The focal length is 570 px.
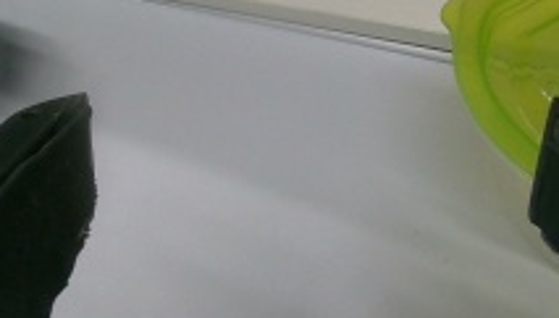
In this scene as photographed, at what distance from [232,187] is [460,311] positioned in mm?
91

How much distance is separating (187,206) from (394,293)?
0.083 meters

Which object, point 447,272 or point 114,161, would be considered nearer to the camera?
point 447,272

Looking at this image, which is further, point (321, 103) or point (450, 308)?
point (321, 103)

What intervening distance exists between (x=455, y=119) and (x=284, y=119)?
6.7cm

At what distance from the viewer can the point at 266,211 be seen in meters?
0.210

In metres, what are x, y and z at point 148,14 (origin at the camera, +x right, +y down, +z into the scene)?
(-0.071, -0.078, 0.300)

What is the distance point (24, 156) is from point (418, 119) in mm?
171

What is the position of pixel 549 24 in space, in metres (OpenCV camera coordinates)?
(0.077, -0.039, 0.163)

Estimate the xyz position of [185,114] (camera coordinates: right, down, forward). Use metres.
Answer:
(-0.042, -0.020, 0.249)

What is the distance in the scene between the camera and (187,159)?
0.233 meters

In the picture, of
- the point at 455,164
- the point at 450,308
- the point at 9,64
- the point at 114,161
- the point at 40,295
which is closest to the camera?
the point at 40,295

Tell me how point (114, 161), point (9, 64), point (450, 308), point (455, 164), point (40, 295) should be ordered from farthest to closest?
point (9, 64)
point (114, 161)
point (455, 164)
point (450, 308)
point (40, 295)

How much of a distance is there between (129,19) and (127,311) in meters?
0.168

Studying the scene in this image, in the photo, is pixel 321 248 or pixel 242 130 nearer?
pixel 321 248

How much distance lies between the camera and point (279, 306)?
7.39 inches

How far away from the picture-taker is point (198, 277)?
0.654 feet

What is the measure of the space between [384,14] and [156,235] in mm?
130

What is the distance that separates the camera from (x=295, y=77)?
0.817 ft

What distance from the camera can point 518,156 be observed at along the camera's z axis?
13.5cm

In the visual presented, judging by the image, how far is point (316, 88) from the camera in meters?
0.242

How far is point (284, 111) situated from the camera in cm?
23.8

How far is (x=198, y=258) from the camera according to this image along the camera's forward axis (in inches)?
8.02
